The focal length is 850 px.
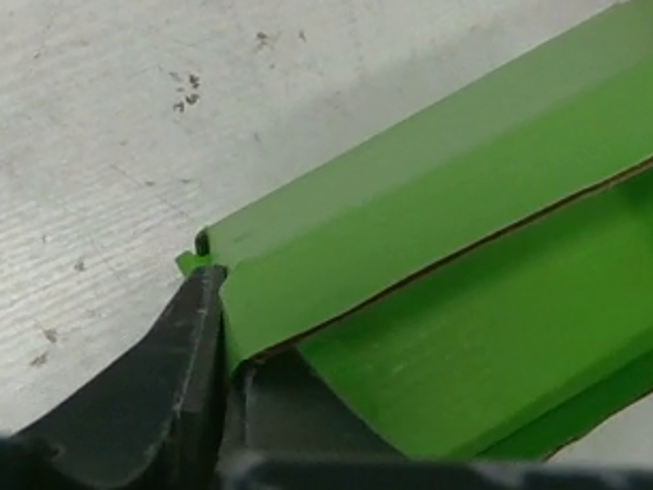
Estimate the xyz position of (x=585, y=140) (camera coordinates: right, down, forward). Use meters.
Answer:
(0.036, -0.015, 0.120)

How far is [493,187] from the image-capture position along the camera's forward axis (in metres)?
0.119

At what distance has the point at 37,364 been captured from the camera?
0.214 m

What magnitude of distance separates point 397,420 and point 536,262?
2.09 inches

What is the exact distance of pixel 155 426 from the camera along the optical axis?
0.265 feet

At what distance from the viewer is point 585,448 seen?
24.1 cm

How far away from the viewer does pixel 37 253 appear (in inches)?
8.55

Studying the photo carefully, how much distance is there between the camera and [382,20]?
245 mm

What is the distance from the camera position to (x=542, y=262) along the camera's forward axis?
8.59 inches

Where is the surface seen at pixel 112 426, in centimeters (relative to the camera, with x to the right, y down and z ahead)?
(-2.1, 1.7, 8.0)

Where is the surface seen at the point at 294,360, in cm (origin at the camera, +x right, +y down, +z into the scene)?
(-0.4, 1.4, 10.3)

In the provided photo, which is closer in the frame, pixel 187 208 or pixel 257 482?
pixel 257 482

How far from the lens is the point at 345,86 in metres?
0.240

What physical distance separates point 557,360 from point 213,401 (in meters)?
0.139

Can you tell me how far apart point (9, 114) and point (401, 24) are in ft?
0.375

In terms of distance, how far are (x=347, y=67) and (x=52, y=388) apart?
0.392 ft

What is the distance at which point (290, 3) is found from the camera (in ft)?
0.787

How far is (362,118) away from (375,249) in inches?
5.07

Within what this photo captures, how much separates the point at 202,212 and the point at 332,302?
0.123 metres
